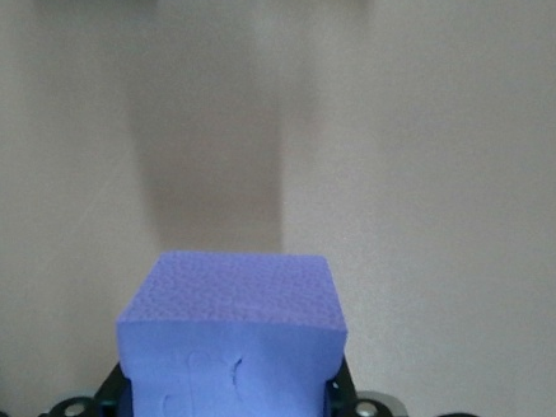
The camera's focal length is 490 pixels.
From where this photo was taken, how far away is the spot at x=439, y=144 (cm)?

25.4cm

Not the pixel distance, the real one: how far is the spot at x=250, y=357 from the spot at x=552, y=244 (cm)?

20.7cm

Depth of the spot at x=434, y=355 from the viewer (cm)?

27.7cm

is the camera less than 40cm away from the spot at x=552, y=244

yes

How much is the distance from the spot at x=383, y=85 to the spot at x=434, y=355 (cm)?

15.0cm

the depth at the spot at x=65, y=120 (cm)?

24.6cm

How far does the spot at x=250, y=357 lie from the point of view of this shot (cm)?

12.9cm

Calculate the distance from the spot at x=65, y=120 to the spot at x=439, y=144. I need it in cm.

19.1cm

